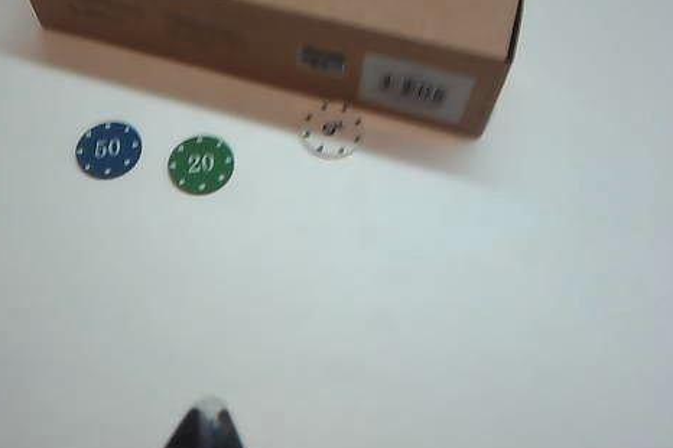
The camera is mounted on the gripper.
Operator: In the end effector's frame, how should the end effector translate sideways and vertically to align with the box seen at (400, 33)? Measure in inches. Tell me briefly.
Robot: It's 2.8 inches to the right and 1.6 inches down.
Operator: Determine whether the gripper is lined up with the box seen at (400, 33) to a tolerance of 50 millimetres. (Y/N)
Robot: N.
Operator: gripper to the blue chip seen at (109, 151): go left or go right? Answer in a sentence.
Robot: Measured against the claw, the blue chip seen at (109, 151) lies left.
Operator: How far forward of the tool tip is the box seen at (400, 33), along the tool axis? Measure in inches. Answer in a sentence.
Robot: The gripper's remaining advance to be level with the box seen at (400, 33) is 10.3 inches.
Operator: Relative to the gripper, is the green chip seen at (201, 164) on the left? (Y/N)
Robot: Y.
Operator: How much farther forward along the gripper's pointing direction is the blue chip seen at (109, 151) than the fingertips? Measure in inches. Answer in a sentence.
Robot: Moving straight along its axis, the tool tip reaches the level of the blue chip seen at (109, 151) after 10.5 inches.
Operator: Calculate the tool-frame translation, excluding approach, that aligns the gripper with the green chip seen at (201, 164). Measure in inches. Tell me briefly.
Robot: Go 1.4 inches to the left and 4.7 inches down.
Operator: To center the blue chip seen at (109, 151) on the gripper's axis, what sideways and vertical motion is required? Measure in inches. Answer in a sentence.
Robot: It's 3.6 inches to the left and 4.6 inches down in the gripper's frame.
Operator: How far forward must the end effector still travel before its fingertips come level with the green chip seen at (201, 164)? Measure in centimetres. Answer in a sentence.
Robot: The axial distance from the jaws to the green chip seen at (201, 164) is 25.8 centimetres.
